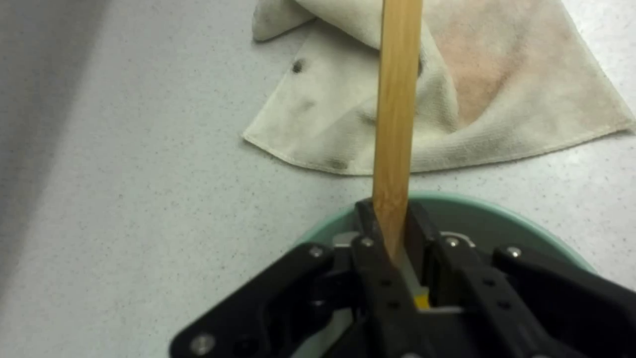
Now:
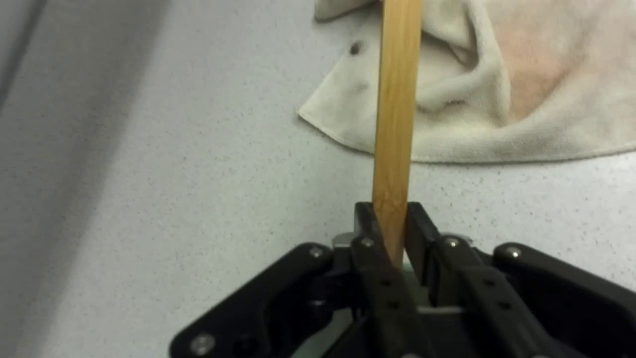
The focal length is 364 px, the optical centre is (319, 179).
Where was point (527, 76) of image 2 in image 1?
[471, 80]
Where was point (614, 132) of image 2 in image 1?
[560, 128]
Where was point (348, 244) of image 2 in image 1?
on the gripper
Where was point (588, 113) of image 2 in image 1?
[533, 111]
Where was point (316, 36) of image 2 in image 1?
[256, 57]
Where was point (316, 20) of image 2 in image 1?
[255, 41]
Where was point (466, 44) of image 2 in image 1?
hidden
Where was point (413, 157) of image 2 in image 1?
[368, 171]
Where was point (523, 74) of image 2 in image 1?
[467, 79]
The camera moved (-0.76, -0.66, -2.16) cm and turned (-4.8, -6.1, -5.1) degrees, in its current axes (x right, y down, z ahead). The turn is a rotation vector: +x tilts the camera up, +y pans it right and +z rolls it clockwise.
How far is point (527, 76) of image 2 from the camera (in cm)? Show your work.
Same point in image 1: (471, 80)
Lens distortion: small
With the camera's turn undone = (471, 80) rotated by (4.8, 6.1, 5.1) degrees = (534, 57)
Disparity in y = 57 − 76 = -19 px
Pixels from centre = 57 − 179 = -122 px
Depth = (focal length × move down − pixels from centre × move ahead) ÷ disparity = (364 × (-0.66) − (-122) × (-2.16)) ÷ (-19) = (-240.24 − 263.52) ÷ (-19) = -503.76 ÷ (-19) = 26.5 cm
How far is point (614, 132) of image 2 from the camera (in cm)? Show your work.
Same point in image 1: (560, 128)
Lens distortion: small
With the camera's turn undone = (560, 128) rotated by (4.8, 6.1, 5.1) degrees = (630, 117)
Disparity in x = 630 − 614 = 16 px
Pixels from centre = 630 − 319 = 311 px
Depth = (focal length × move right − pixels from centre × move ahead) ÷ disparity = (364 × (-0.76) − 311 × (-2.16)) ÷ 16 = (-276.64 − (-671.76)) ÷ 16 = 395.12 ÷ 16 = 24.7 cm
